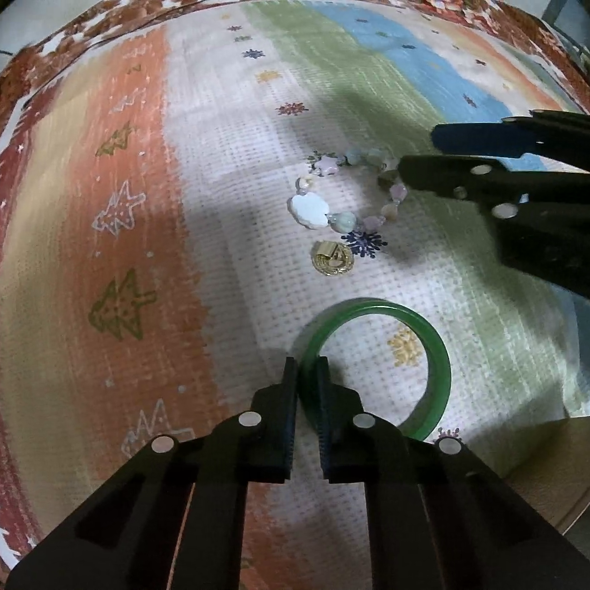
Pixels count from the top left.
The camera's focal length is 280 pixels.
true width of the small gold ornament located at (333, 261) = 22 millimeters
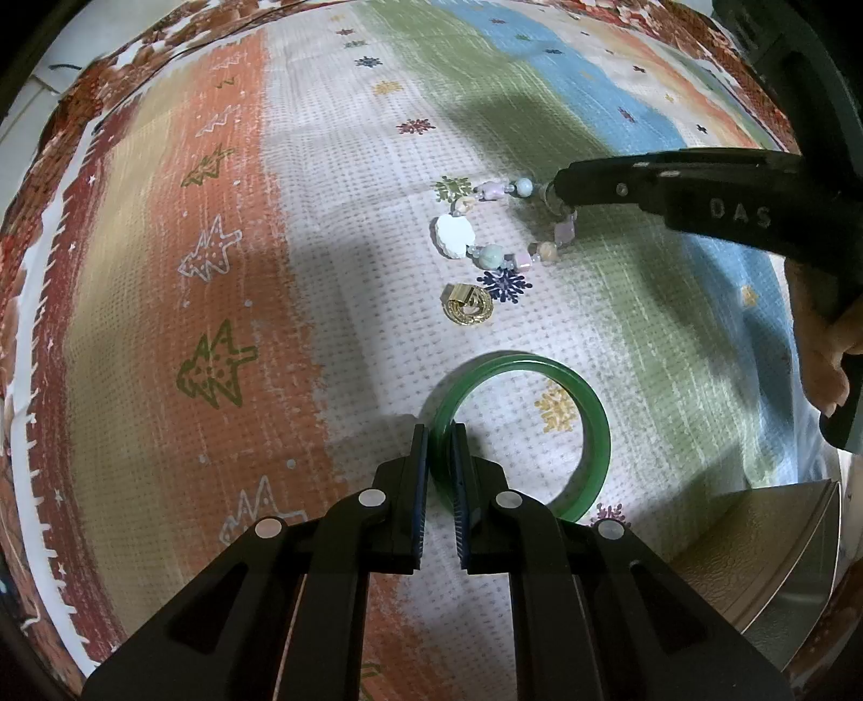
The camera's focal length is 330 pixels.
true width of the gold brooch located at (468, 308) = 22 millimeters
